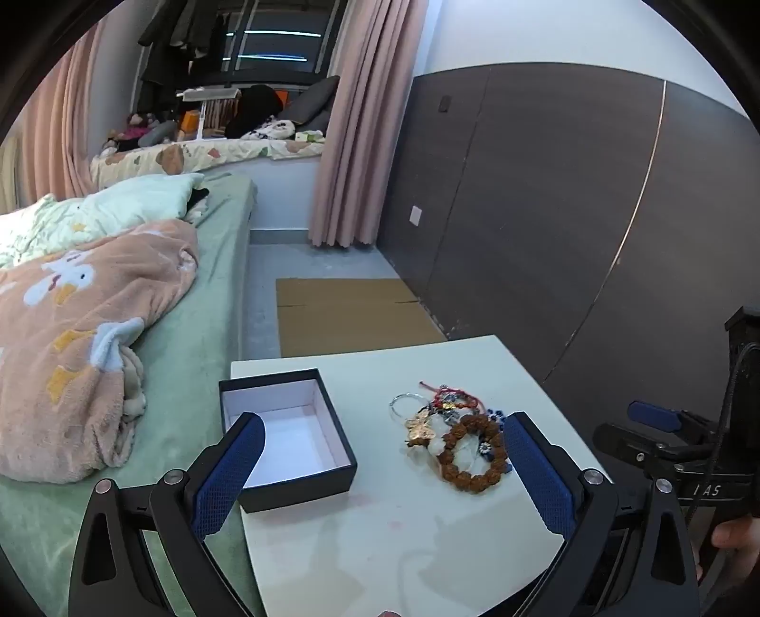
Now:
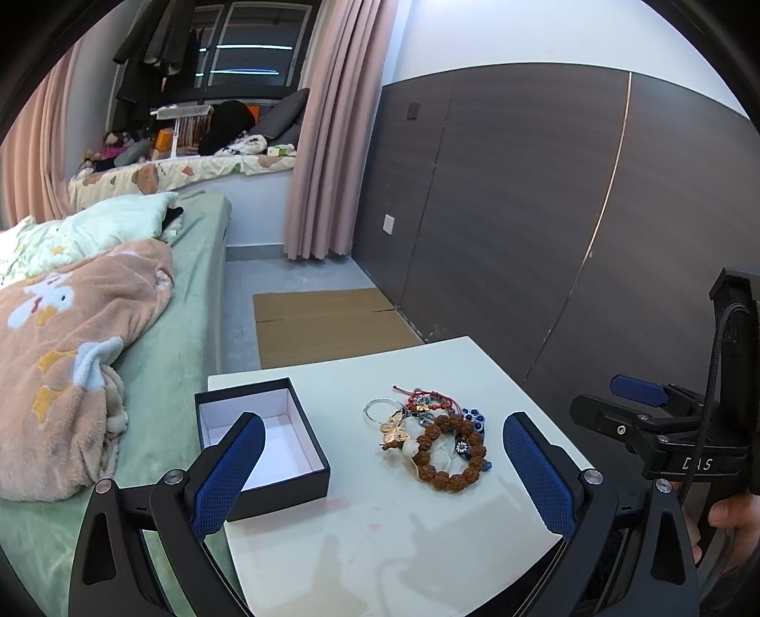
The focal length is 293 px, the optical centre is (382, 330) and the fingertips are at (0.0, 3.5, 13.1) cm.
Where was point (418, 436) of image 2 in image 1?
[443, 435]
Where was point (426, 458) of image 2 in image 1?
[450, 457]
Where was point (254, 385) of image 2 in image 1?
[281, 374]
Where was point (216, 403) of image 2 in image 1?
[241, 391]
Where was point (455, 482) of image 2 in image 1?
[477, 483]
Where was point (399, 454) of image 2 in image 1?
[423, 452]
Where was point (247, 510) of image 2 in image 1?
[267, 504]
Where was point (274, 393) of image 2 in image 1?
[301, 383]
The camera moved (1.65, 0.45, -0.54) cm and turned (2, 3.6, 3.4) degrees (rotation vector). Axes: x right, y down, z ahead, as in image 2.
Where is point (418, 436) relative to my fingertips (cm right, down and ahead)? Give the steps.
Same point in image 1: (443, 435)
Lens distortion: too large to triangulate
Depth: about 30.7 cm
Right of the camera: about 3.9 cm
Down from the camera: about 11.8 cm
From the fingertips = (right, down, depth) - fingertips = (3.9, 11.8, 30.7) - (0.0, 3.5, 13.1) = (3.9, 8.3, 17.6) cm
Between the fingers? no
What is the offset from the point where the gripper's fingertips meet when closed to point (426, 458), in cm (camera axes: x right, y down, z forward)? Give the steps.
Same point in image 1: (450, 457)
Lens distortion: too large to triangulate
Depth: about 29.1 cm
Right of the camera: about 4.7 cm
Down from the camera: about 13.7 cm
From the fingertips = (right, down, depth) - fingertips = (4.7, 13.7, 29.1) - (0.0, 3.5, 13.1) = (4.7, 10.2, 16.0) cm
Between the fingers? no
